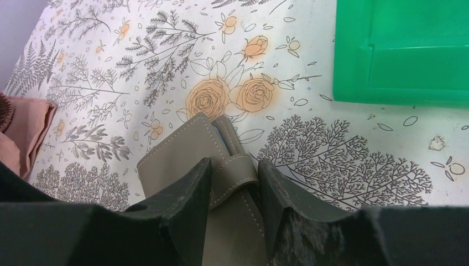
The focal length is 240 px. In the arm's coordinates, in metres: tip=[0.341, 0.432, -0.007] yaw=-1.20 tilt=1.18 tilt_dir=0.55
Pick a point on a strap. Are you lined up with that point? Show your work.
Strap: pixel (235, 174)
Going straight down, the gripper lands at: (235, 165)
Error right in the picture ~ 0.003 m
Error up in the picture ~ -0.006 m
Picture right, in the arm's axes = (cos(yaw), sin(yaw)) = (cos(-1.20), sin(-1.20)) = (0.362, -0.932)
Picture up, in the arm's axes = (-sin(yaw), cos(yaw)) = (0.932, 0.362)
Move = error right * picture right + error up * picture up = 0.003 * (0.362, -0.932) + (-0.006) * (0.932, 0.362) = (-0.005, -0.005) m
New position = tip + move = (0.341, 0.432) + (-0.005, -0.005) = (0.336, 0.427) m
Distance to move = sqrt((-0.005)**2 + (-0.005)**2) = 0.007 m
Lined up (within 0.02 m)? 0.007 < 0.02, so yes
